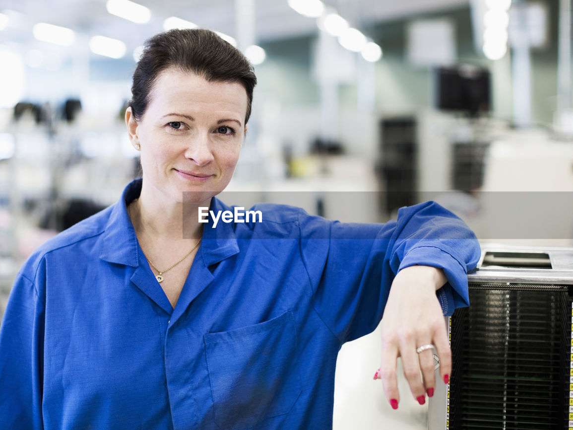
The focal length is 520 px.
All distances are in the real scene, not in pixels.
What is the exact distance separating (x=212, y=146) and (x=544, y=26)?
16.3 feet

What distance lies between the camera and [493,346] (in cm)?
103

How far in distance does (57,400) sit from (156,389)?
203mm

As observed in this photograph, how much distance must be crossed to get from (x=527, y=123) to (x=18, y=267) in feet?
14.1

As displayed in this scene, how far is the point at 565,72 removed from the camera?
17.1 ft

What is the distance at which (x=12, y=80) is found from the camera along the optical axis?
1001 cm

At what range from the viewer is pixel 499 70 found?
1207 centimetres

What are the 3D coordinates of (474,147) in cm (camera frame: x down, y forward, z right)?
(-68, 531, 191)

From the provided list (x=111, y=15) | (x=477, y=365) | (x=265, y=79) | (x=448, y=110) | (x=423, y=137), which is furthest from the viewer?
(x=265, y=79)

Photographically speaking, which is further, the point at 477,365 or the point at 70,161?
the point at 70,161

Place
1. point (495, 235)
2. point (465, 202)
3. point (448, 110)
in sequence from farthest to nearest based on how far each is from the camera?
1. point (448, 110)
2. point (465, 202)
3. point (495, 235)

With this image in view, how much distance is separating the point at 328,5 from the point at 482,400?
25.8 ft

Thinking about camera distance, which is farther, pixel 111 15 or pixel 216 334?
pixel 111 15

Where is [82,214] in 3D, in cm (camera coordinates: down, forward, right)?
(-1, 450, -177)

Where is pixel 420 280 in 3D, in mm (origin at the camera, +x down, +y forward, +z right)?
(109, 868, 222)

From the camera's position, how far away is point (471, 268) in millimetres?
971

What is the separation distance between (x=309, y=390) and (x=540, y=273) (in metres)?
0.51

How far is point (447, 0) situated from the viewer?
10.2 m

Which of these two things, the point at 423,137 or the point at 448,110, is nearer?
the point at 448,110

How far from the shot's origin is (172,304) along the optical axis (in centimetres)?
111

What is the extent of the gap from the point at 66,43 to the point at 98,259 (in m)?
10.2

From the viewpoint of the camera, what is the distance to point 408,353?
2.59 ft

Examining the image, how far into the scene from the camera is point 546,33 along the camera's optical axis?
16.7 ft
